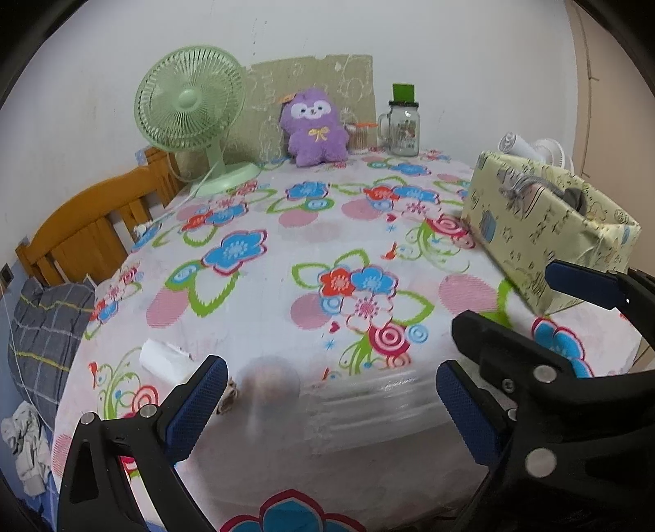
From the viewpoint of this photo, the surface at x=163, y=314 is two hundred fourteen millimetres away.
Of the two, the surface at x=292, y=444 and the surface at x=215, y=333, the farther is the surface at x=215, y=333.
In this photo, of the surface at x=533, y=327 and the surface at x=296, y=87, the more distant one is the surface at x=296, y=87.
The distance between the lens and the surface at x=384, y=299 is two hundred four millimetres.
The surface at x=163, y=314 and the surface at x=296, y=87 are six hundred nine millimetres apart.
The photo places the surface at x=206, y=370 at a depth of ninety-three millimetres.
